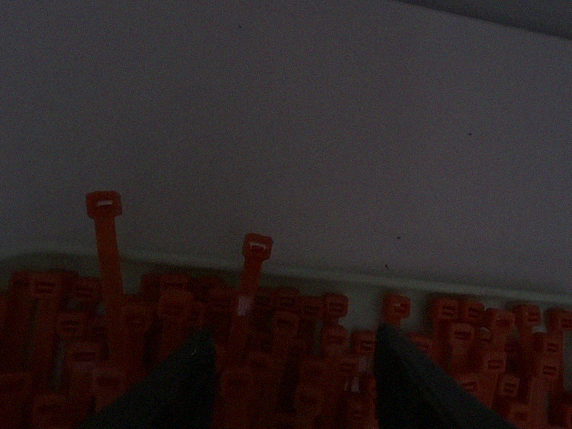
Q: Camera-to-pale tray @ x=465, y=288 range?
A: 13.7 cm
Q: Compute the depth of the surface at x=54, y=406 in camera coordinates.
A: 10.7 cm
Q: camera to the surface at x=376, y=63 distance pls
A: 15.8 cm
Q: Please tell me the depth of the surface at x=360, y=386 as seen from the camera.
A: 12.7 cm
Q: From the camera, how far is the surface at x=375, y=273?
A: 14.3 cm
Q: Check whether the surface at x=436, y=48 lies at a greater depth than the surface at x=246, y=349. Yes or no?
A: yes
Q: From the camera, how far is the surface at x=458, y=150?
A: 15.9 cm
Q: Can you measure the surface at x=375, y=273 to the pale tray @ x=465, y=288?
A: 3.5 cm
